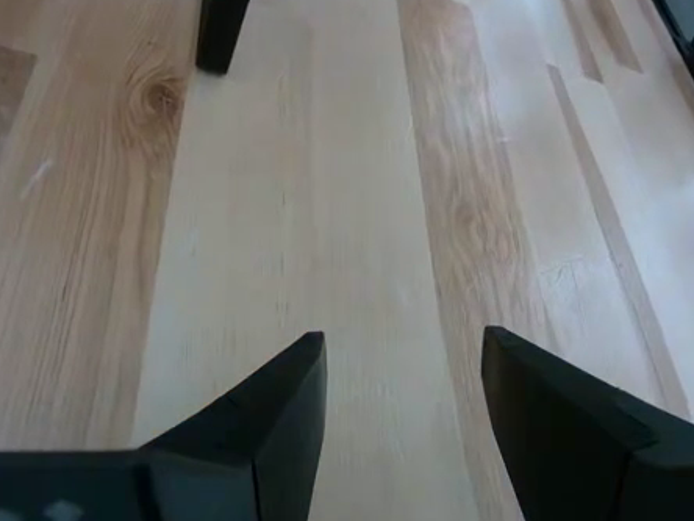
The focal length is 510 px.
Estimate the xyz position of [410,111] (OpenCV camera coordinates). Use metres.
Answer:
(0.025, -0.059, 0.202)

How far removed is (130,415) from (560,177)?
7.44 inches

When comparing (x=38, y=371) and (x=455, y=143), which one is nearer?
(x=38, y=371)

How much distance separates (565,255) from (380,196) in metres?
0.079

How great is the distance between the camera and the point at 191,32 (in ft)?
0.590

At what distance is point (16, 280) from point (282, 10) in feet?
0.471

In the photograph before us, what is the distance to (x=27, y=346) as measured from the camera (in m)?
0.115

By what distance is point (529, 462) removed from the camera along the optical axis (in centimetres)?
8.2

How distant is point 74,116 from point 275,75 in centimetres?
7.0

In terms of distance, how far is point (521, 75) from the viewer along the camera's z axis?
246mm

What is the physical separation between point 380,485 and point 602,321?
109mm

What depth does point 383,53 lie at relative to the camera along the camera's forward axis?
214 millimetres

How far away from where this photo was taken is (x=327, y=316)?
146 millimetres

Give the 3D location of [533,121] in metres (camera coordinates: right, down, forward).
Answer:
(0.086, -0.064, 0.231)

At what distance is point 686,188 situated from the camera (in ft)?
0.831

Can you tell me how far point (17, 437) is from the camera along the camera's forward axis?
10.6cm

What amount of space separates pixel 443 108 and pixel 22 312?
0.545ft

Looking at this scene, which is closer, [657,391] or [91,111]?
[91,111]

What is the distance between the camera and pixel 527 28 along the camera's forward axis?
0.270 meters

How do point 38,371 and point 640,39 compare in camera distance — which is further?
point 640,39

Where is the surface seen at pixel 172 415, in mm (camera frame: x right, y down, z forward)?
(-41, 36, 119)

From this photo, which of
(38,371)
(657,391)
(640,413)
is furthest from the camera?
(657,391)

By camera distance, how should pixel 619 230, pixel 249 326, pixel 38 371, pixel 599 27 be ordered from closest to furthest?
pixel 38 371, pixel 249 326, pixel 619 230, pixel 599 27
